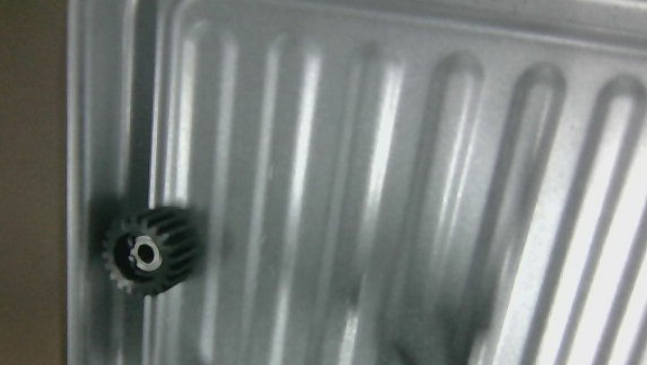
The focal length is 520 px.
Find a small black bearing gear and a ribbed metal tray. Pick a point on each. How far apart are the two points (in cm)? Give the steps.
Small black bearing gear: at (151, 246), depth ~ 13.2 cm
Ribbed metal tray: at (421, 158), depth ~ 13.4 cm
Offset across the image ~ 7.2 cm
Depth offset = 13.4 - 13.2 = 0.2 cm
Distance = sqrt(offset across the image**2 + depth offset**2) = sqrt(7.2**2 + 0.2**2) = 7.2 cm
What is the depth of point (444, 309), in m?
0.14
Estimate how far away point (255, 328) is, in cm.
14.9
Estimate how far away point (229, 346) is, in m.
0.15
